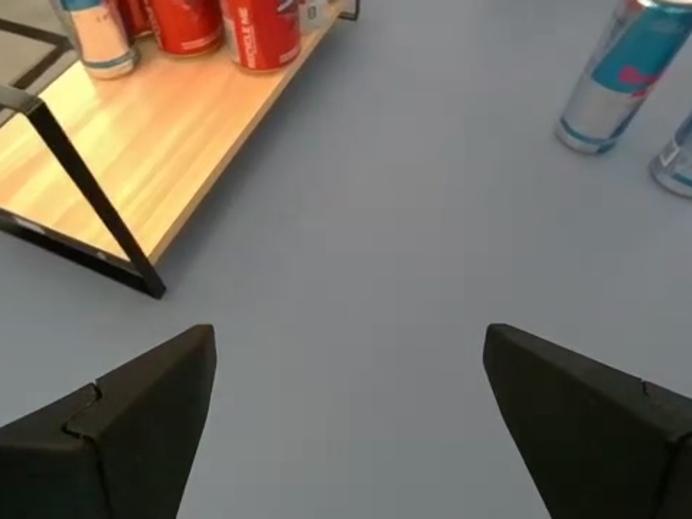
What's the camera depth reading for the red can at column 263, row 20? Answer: ~0.372 meters
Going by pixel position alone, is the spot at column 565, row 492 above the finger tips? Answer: No
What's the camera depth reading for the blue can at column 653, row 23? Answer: ~0.317 meters
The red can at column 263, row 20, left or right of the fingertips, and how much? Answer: Left: 0.047 meters
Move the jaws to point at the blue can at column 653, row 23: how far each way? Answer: Right: 0.227 meters, up: 0.103 meters
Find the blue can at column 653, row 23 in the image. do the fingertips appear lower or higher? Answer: Lower
